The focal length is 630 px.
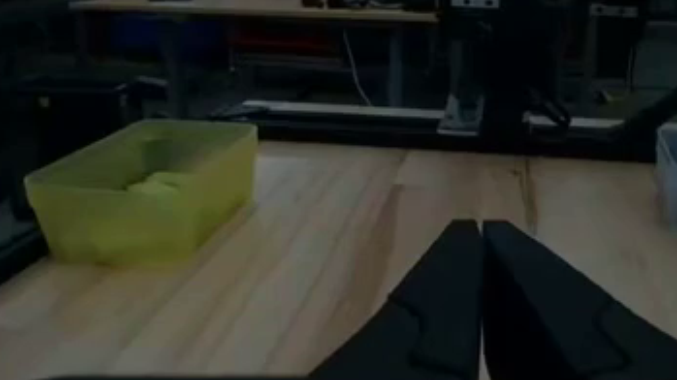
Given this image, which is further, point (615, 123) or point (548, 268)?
point (615, 123)

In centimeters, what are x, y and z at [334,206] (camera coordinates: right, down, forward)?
(-0.2, 1.5, 61.5)

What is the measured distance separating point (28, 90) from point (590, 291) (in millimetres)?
2614

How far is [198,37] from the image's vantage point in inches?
143.56

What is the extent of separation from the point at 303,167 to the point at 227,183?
144 millimetres

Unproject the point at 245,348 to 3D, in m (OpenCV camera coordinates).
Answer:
(-0.057, 0.099, 0.418)

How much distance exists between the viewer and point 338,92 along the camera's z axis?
11.756 feet

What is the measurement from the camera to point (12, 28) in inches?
133.17

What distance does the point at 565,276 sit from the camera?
0.079 m

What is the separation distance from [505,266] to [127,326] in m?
0.406

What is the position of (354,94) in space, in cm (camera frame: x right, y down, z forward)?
(9.3, -54.1, 352.4)

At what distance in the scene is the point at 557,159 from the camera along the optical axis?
0.719 meters

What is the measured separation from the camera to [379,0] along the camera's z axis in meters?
2.924

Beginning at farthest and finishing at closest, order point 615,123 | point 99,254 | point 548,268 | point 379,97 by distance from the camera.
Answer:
point 379,97 → point 615,123 → point 99,254 → point 548,268

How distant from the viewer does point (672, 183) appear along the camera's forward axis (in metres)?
0.531

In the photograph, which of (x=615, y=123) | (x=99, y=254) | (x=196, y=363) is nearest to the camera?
(x=196, y=363)

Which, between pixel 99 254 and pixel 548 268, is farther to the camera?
pixel 99 254

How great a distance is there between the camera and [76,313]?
46.6cm

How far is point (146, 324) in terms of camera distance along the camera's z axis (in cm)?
44.8

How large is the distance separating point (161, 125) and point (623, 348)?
641 mm

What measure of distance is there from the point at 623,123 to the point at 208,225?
49.7 cm

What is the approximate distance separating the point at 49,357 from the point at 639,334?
0.422 metres

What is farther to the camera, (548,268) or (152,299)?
(152,299)
